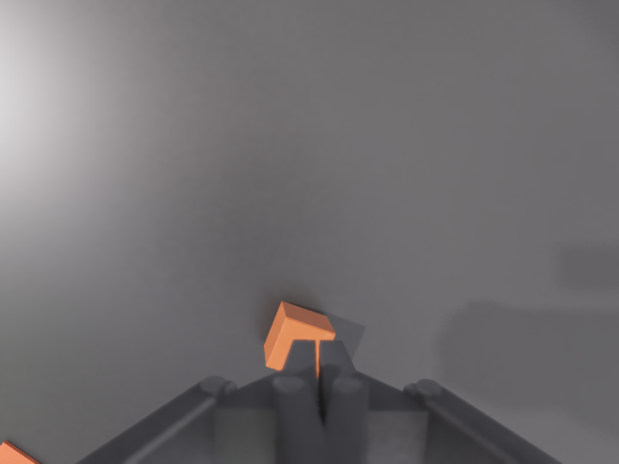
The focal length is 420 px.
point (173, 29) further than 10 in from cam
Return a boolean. false
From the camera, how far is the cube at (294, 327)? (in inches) 8.1
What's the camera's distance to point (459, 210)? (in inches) 9.4
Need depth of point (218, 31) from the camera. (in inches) 8.1
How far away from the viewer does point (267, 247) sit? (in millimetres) 226
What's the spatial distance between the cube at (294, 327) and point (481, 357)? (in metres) 0.124
